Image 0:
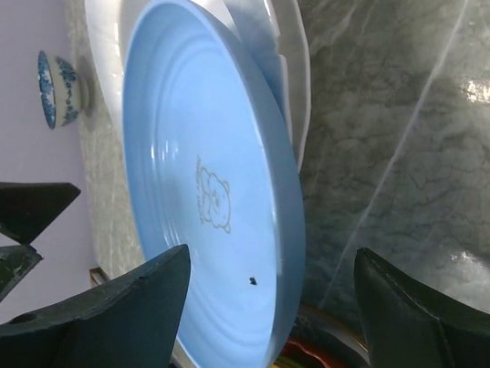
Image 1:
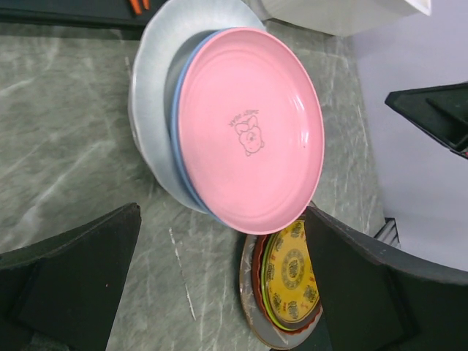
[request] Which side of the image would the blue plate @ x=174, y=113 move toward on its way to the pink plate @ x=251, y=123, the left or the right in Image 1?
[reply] right
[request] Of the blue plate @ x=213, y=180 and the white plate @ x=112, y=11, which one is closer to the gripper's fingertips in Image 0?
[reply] blue plate
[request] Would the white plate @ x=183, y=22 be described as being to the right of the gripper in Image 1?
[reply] No.
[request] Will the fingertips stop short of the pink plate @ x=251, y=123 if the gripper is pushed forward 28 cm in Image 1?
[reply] No.
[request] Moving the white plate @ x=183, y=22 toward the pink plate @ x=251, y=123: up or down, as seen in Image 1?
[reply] down
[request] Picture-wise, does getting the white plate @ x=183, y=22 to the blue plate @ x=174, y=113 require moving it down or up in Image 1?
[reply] down
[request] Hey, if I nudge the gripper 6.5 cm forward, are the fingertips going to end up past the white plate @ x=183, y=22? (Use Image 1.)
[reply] No.
